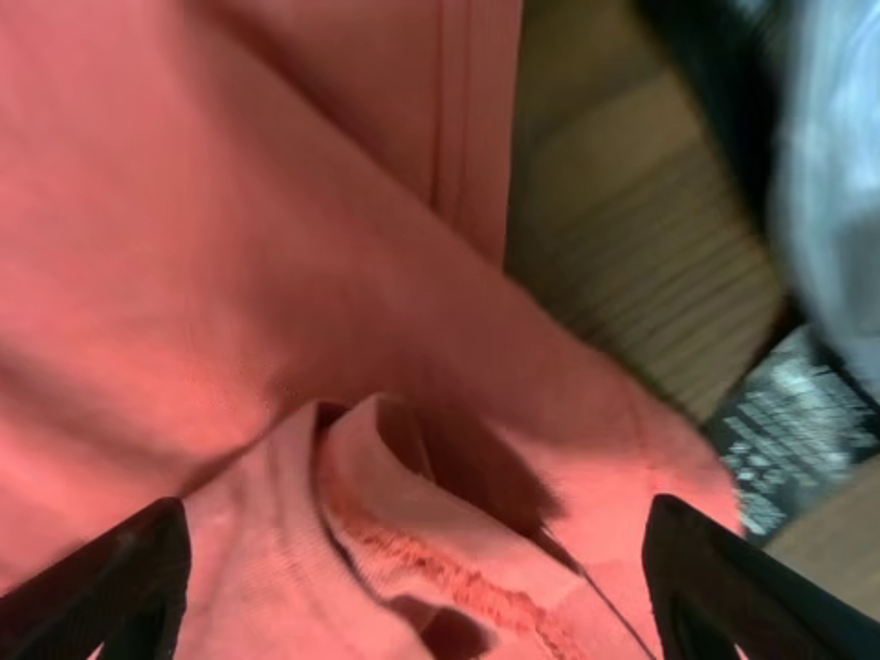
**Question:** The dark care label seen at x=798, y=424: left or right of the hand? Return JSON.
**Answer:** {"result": "right"}

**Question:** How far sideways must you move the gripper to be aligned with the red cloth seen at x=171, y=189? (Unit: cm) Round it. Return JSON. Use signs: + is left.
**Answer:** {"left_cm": 6}

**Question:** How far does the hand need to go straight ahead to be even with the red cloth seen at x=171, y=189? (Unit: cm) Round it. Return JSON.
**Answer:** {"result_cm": 7}

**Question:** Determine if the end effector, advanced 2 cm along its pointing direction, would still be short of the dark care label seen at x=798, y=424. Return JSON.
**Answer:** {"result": true}

